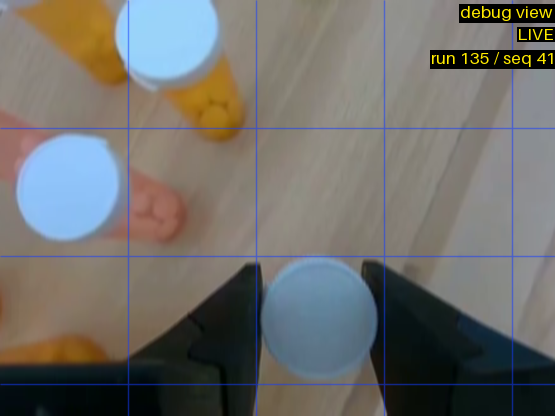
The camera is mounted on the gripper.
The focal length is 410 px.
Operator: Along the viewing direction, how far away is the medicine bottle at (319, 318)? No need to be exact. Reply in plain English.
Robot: Around 9 centimeters.
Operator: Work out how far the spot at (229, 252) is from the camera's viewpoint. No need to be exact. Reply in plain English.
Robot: Depth: 16 centimeters.
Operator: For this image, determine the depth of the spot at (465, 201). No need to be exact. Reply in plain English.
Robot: Somewhere near 20 centimeters.
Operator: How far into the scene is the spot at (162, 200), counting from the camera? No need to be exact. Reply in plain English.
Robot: The camera is 15 centimeters from the spot at (162, 200).
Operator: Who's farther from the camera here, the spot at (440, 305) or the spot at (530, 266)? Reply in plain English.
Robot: The spot at (530, 266) is more distant.
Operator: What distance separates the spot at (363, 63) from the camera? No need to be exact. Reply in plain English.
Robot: Close to 16 centimeters.
